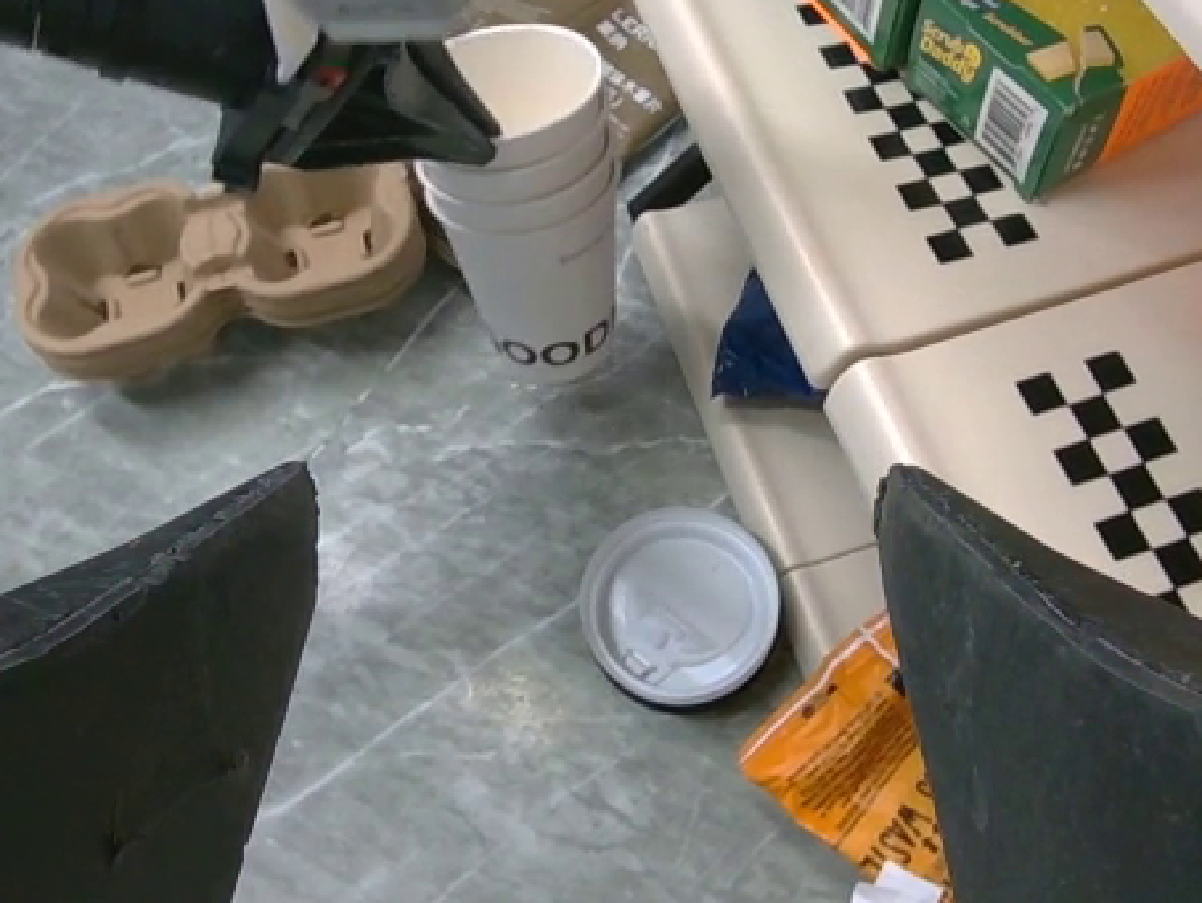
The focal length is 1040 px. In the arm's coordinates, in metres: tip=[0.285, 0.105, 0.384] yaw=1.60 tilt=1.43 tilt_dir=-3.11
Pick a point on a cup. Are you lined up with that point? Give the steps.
Cup: pixel (544, 284)
Going straight down, the gripper lands at: (662, 833)
Error right in the picture ≈ -0.048 m
Error up in the picture ≈ 0.205 m
Picture right, in the arm's axes = (cos(yaw), sin(yaw)) = (cos(1.60), sin(1.60)) = (-0.029, 1.000)
Picture up, in the arm's axes = (-sin(yaw), cos(yaw)) = (-1.000, -0.029)
Move = error right × picture right + error up × picture up = -0.048 × (-0.029, 1.000) + 0.205 × (-1.000, -0.029) = (-0.204, -0.054) m
Target = tip + move = (0.285, 0.105) + (-0.204, -0.054) = (0.081, 0.051) m
Length of the move = √((-0.204)² + (-0.054)²) = 0.211 m
Lined up (within 0.02 m)? 0.211 ≥ 0.02, so no
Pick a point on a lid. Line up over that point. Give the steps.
Lid: pixel (679, 586)
Going straight down, the gripper lands at: (662, 833)
Error right in the picture ≈ 0.009 m
Error up in the picture ≈ 0.106 m
Picture right, in the arm's axes = (cos(yaw), sin(yaw)) = (cos(1.60), sin(1.60)) = (-0.029, 1.000)
Picture up, in the arm's axes = (-sin(yaw), cos(yaw)) = (-1.000, -0.029)
Move = error right × picture right + error up × picture up = 0.009 × (-0.029, 1.000) + 0.106 × (-1.000, -0.029) = (-0.106, 0.006) m
Target = tip + move = (0.285, 0.105) + (-0.106, 0.006) = (0.179, 0.111) m
Length of the move = √((-0.106)² + 0.006²) = 0.106 m
Lined up before moving (within 0.02 m)? 0.106 ≥ 0.02, so no
